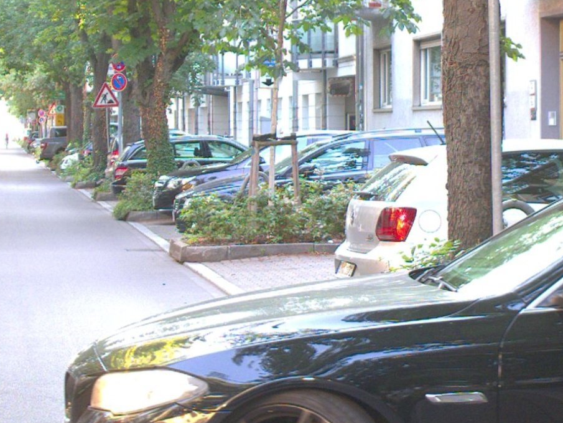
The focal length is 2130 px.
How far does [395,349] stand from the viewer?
7.23 m

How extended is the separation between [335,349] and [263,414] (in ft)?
1.12

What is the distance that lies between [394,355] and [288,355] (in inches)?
14.5

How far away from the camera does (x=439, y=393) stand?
284 inches

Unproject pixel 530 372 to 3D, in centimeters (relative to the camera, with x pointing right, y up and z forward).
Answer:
(84, -54, 721)

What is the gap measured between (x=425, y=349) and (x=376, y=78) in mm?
50883

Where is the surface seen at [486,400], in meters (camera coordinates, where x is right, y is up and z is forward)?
(0.69, -0.63, 7.17)

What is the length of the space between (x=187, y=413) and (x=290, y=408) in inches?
13.8

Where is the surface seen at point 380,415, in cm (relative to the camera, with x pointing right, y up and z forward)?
(33, -67, 711)

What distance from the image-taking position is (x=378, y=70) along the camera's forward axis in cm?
5249

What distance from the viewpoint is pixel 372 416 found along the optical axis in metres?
7.38

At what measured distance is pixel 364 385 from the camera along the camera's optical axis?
7.14 meters

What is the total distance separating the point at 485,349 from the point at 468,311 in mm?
169

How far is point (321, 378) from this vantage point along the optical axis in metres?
7.13

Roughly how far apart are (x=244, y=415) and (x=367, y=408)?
1.34ft

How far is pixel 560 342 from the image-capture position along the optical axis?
7229 millimetres

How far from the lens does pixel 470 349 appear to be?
7.21 meters

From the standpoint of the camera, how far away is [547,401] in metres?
7.10
